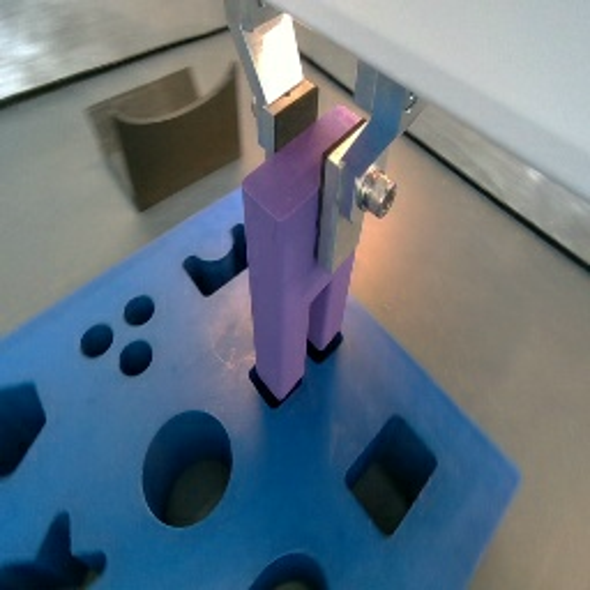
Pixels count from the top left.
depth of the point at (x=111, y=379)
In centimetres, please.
19.7cm.

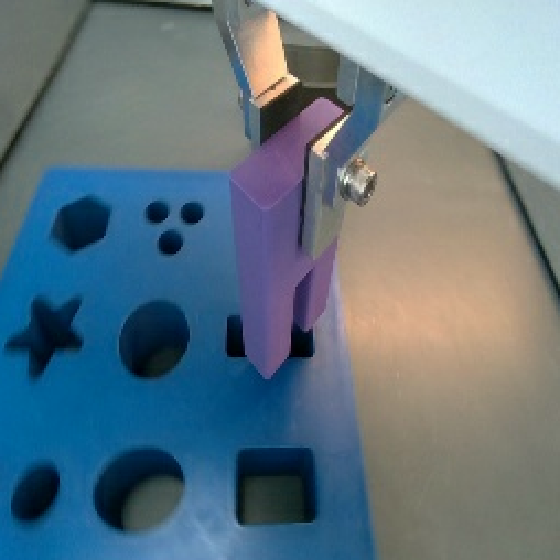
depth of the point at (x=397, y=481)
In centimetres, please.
23.7cm.

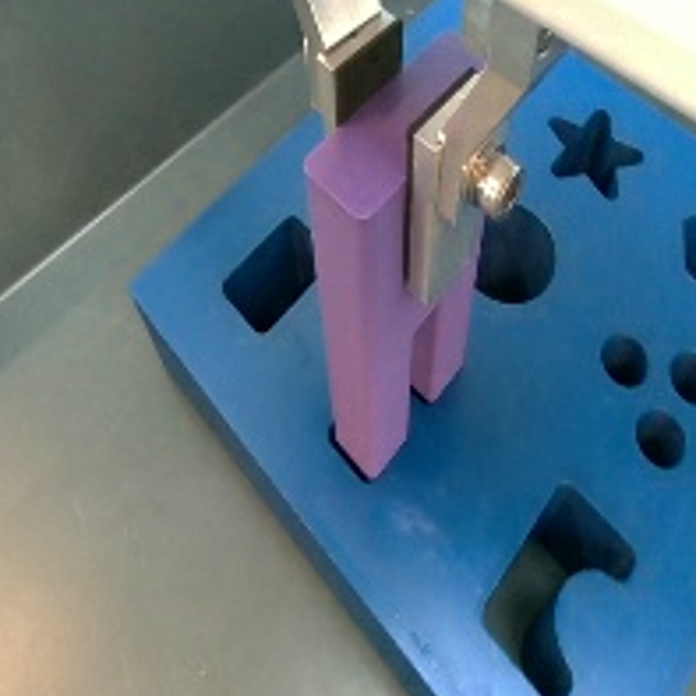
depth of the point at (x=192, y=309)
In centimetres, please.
23.3cm.

